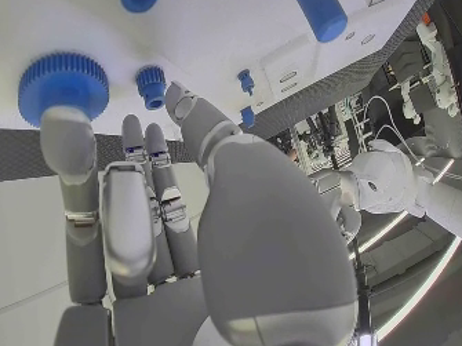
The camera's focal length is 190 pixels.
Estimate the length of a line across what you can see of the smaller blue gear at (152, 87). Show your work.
Actual span ≈ 2.0 cm
Edges: (138, 91), (165, 84)
Span in pixels = √((165 − 138)² + (91 − 84)²) = 28 px
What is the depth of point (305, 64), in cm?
20.2
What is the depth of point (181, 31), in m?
0.10
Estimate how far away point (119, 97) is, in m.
0.14
